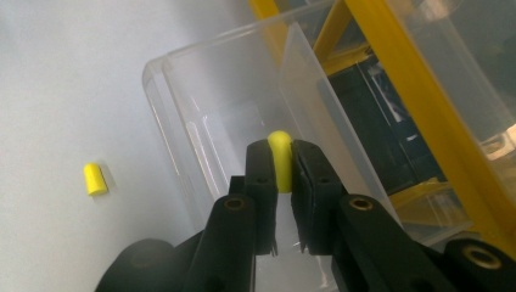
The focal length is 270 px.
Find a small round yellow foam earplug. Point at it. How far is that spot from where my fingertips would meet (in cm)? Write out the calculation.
Where the fingertips would meet: pixel (278, 161), depth ~ 11.2 cm
Small round yellow foam earplug: pixel (95, 184), depth ~ 19.3 cm
Ahead = object depth - fingertip depth = 19.3 - 11.2 = 8.1 cm
Right of the fingertips ~ -12.8 cm
Down from the fingertips ~ 2.2 cm
Distance = sqrt(ahead**2 + right**2 + down**2) = sqrt(8.1**2 + (-12.8)**2 + 2.2**2) = 15.3 cm
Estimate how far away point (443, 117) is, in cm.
10.1
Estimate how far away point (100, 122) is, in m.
0.214
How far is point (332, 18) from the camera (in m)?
0.140
